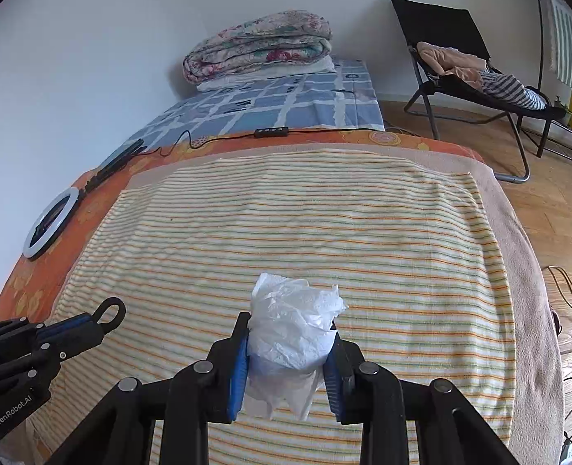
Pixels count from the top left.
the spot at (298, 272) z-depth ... 0.224 metres
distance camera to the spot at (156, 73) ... 0.959 metres
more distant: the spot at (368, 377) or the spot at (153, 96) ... the spot at (153, 96)
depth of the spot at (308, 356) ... 0.088 metres
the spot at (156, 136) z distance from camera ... 0.724 metres
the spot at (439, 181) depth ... 0.279 metres
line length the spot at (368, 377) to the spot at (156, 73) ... 1.399 metres
